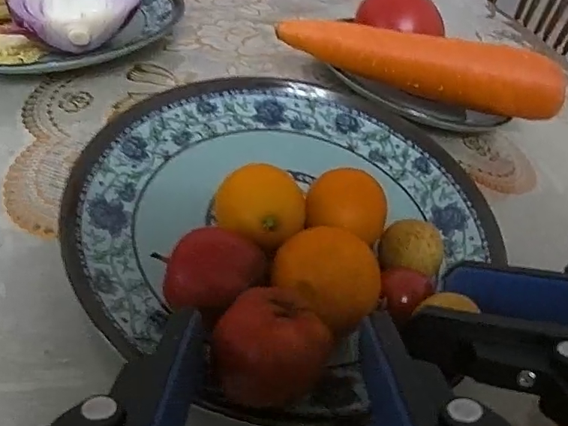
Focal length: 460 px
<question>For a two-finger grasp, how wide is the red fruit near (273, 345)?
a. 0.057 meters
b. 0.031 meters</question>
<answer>b</answer>
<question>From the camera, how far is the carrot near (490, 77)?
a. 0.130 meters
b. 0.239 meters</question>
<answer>b</answer>
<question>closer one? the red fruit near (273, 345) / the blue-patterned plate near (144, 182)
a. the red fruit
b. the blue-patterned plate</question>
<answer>a</answer>
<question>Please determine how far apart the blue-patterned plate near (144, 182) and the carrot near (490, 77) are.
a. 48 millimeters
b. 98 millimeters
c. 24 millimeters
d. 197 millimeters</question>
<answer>d</answer>
